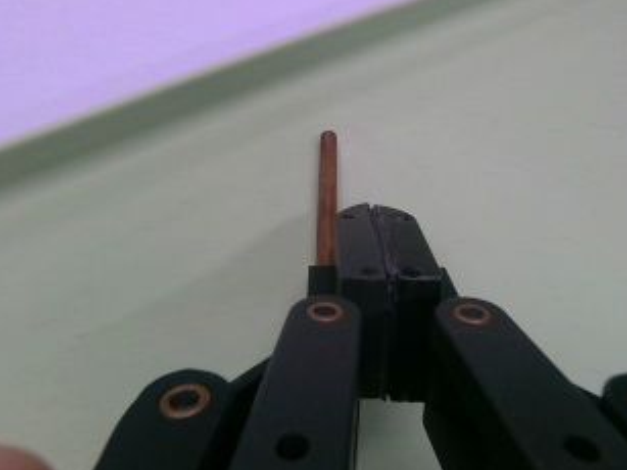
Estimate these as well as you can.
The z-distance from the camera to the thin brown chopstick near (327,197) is 5 inches.
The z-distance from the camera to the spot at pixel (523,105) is 6 inches.
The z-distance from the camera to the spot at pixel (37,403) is 4 inches.
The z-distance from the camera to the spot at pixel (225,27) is 6 inches.
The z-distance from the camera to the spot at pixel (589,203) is 5 inches.
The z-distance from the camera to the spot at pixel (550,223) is 5 inches.
